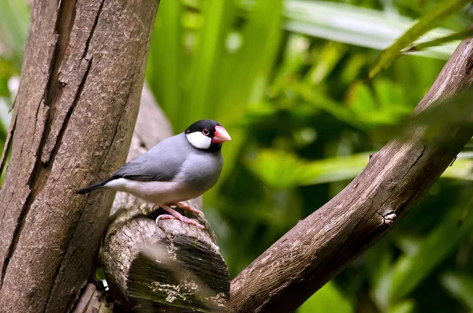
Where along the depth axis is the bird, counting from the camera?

about 0.72 m

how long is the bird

about 0.14 m

